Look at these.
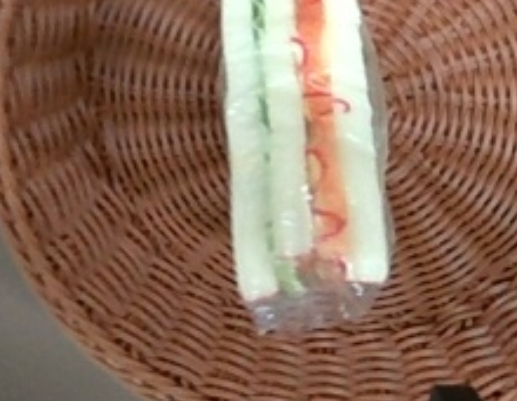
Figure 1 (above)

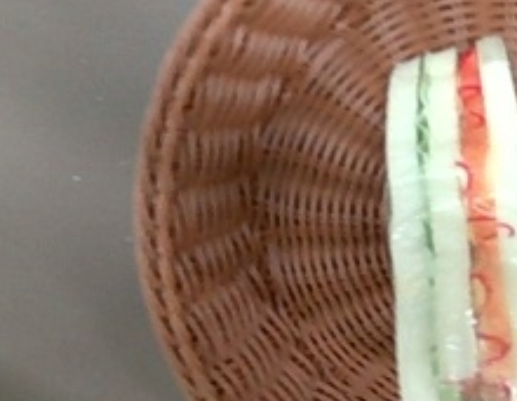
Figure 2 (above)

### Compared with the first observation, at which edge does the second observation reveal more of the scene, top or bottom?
top

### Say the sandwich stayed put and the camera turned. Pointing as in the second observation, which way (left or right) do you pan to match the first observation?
right

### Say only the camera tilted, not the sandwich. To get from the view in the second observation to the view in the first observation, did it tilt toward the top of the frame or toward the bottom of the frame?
toward the bottom of the frame

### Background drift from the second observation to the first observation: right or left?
left

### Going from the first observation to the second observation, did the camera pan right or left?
left

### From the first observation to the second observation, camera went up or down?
up

